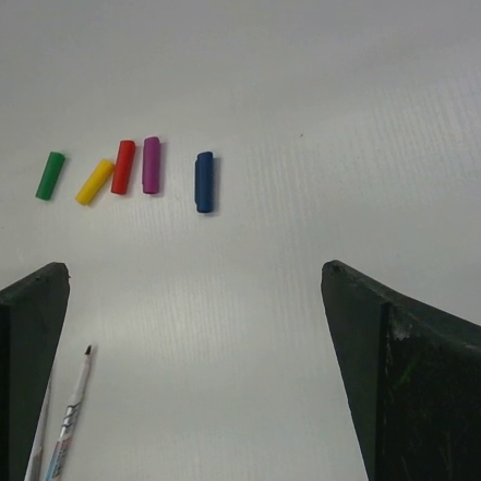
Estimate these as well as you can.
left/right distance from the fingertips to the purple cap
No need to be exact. 3 cm left
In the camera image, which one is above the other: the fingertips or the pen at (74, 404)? the fingertips
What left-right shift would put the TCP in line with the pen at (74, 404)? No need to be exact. 9 cm left
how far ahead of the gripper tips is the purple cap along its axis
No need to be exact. 17 cm
